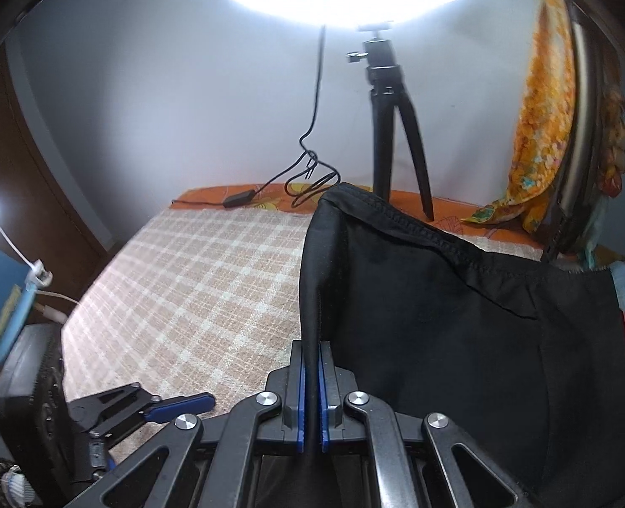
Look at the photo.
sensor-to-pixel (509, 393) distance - 13.9 cm
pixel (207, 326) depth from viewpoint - 25.7 cm
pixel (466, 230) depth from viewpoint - 29.1 cm
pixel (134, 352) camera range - 25.5 cm
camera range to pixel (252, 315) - 25.4 cm
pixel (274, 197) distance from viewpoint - 42.9 cm
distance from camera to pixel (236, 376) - 21.1 cm
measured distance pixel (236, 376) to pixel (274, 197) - 30.0 cm
